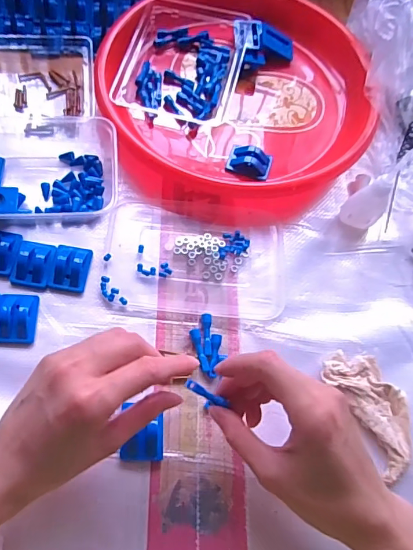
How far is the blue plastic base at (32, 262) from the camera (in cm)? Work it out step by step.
Endpoints: (37, 242), (28, 287)
Real span ≈ 4.2 cm
Span in the image = √((37 − 28)² + (287 − 242)²) = 46 px
Focal length ≈ 430 px
Distance from the camera = focal length × real span ÷ span in the image = 430 × 4.2 ÷ 46 = 39.3 cm
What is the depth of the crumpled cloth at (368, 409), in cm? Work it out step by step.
Endpoints: (336, 352), (407, 469)
Real span ≈ 11.3 cm
Span in the image = √((407 − 336)² + (469 − 352)²) = 137 px
Distance from the camera = focal length × real span ÷ span in the image = 430 × 11.3 ÷ 137 = 35.5 cm
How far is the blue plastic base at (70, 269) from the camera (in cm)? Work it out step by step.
Endpoints: (75, 246), (66, 292)
Real span ≈ 4.2 cm
Span in the image = √((75 − 66)² + (292 − 246)²) = 47 px
Distance from the camera = focal length × real span ÷ span in the image = 430 × 4.2 ÷ 47 = 38.4 cm
